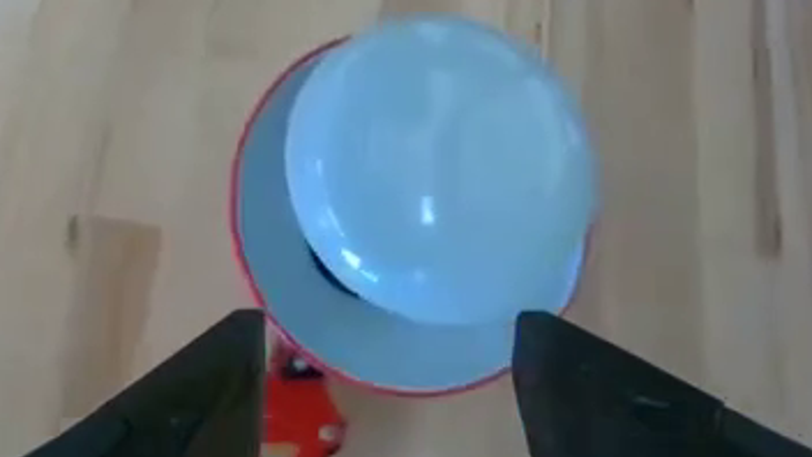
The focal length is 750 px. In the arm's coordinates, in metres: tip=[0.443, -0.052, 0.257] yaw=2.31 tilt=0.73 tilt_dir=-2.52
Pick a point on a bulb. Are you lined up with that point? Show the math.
Bulb: pixel (434, 171)
Where the gripper would land, going straight down: (297, 454)
Gap right in the image ≈ 0.029 m
Gap up in the image ≈ 0.066 m
Image right, in the arm's axes = (cos(yaw), sin(yaw)) = (cos(2.31), sin(2.31)) = (-0.674, 0.739)
Image up, in the arm's axes = (-sin(yaw), cos(yaw)) = (-0.739, -0.674)
Move = gap right × image right + gap up × image up = 0.029 × (-0.674, 0.739) + 0.066 × (-0.739, -0.674) = (-0.068, -0.023) m
Target = tip + move = (0.443, -0.052) + (-0.068, -0.023) = (0.375, -0.075) m
Length of the move = √((-0.068)² + (-0.023)²) = 0.072 m
Lined up (within 0.02 m)? 0.072 ≥ 0.02, so no
